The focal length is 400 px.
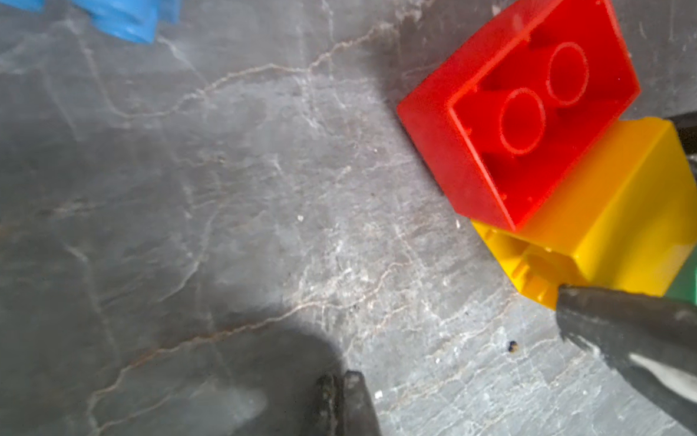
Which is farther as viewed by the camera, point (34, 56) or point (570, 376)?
point (570, 376)

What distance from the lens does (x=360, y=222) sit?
97mm

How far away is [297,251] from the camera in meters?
0.09

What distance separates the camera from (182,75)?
7.5 cm

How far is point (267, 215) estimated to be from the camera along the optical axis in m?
0.09

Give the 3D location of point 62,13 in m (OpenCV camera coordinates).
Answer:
(-0.050, -0.033, 0.065)

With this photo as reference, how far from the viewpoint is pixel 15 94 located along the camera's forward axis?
0.07 m

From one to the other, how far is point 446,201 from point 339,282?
3.5cm

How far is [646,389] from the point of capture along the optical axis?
0.09 meters

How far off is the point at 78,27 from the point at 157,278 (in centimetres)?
4.6

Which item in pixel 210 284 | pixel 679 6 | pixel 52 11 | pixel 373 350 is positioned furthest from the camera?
pixel 679 6

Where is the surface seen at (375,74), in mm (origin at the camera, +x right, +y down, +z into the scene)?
(6, -32, 91)

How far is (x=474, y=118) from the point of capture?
0.271 ft

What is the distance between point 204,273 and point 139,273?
12 millimetres

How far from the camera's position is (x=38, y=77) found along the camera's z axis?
0.215ft

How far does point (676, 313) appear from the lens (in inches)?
3.19

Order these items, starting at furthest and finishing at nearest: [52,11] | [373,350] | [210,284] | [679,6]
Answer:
[679,6] → [373,350] → [210,284] → [52,11]

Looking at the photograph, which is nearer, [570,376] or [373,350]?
[373,350]

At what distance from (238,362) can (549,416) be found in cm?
10.8

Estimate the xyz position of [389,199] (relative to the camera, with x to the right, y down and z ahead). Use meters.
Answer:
(0.010, -0.005, 0.099)

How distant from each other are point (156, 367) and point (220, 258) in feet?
0.08

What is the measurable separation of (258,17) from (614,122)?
0.282 feet
